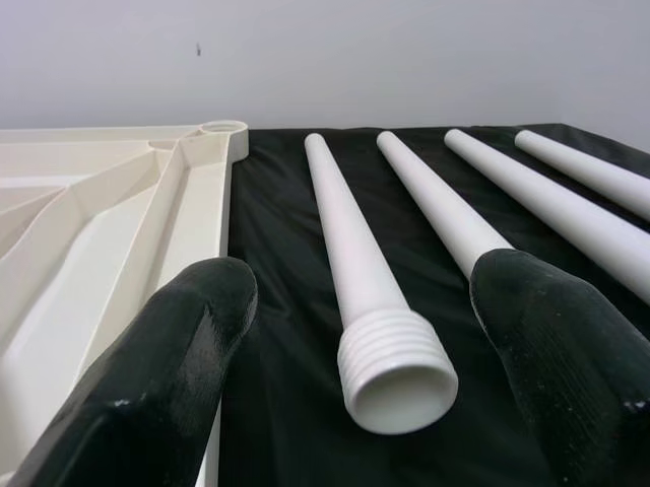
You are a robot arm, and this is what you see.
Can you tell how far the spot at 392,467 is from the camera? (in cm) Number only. 16.0
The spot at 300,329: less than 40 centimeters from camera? yes
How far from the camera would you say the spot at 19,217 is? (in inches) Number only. 11.2
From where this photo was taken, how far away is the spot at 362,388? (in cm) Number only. 16.6
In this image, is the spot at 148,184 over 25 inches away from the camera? no
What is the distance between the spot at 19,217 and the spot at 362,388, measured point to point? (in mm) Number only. 271
